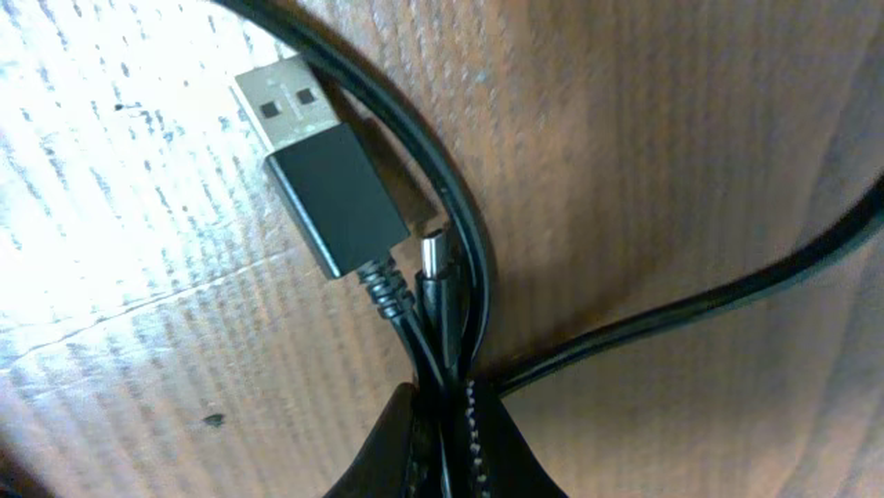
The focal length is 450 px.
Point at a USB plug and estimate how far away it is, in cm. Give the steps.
Pixel: (321, 168)
Edges: (264, 67), (370, 260)
Size in the image = √((370 - 264)² + (260 - 67)²) = 220 px
Real size ≈ 3.4 cm
Depth = focal length × real size / size in the image = 450 × 3.4 / 220 = 7.0 cm
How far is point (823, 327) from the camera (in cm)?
9.8
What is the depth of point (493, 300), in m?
0.09
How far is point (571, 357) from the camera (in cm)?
9.5
